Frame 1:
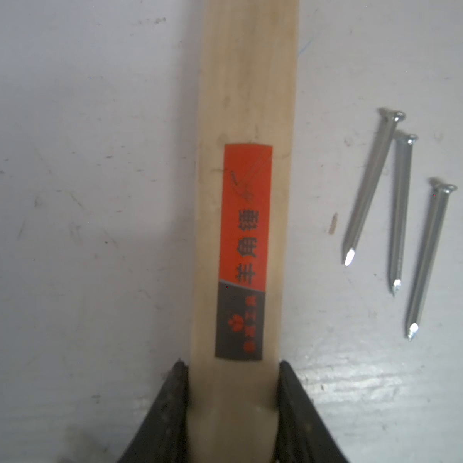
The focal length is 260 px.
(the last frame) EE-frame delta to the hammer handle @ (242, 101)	right 4 millimeters; up 84 millimeters; forward 30 millimeters
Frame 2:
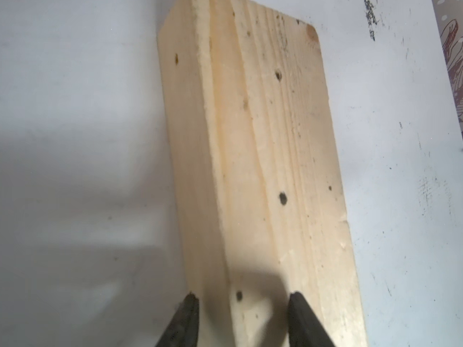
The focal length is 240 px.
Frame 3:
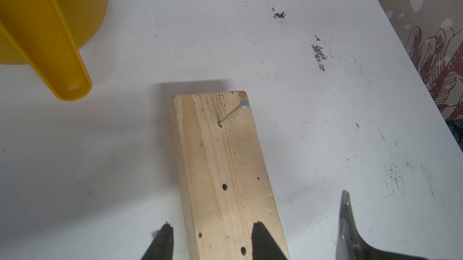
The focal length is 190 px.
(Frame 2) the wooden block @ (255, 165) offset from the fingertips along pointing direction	22 millimeters
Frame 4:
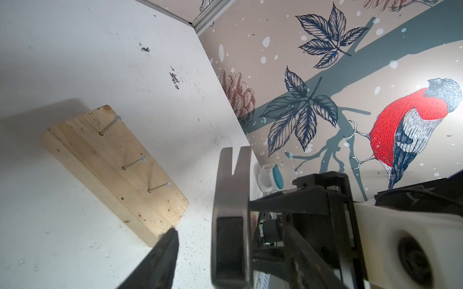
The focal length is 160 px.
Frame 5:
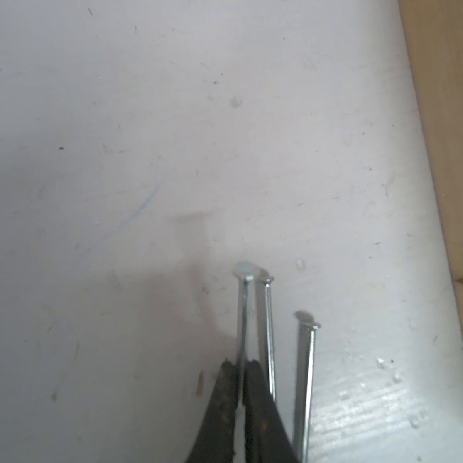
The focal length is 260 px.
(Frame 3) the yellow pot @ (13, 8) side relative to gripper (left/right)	left
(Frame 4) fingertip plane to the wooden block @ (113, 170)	117 millimeters
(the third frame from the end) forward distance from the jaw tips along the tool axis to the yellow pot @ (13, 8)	42 millimeters
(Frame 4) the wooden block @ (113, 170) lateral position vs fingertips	left 158 millimeters
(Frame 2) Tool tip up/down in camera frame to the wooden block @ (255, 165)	up
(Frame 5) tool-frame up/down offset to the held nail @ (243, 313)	up 14 millimeters
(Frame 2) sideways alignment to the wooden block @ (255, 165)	right 6 millimeters
